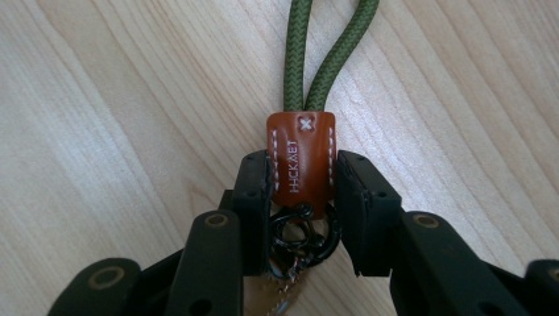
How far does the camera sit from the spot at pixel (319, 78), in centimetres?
8.9 centimetres
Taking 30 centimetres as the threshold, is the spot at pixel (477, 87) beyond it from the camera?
No
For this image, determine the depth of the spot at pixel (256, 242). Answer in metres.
0.076 metres
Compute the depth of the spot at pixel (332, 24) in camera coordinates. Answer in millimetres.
112 millimetres
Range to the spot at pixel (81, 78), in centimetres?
11.4 centimetres
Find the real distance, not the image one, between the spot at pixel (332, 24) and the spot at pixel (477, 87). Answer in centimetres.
6.2 centimetres
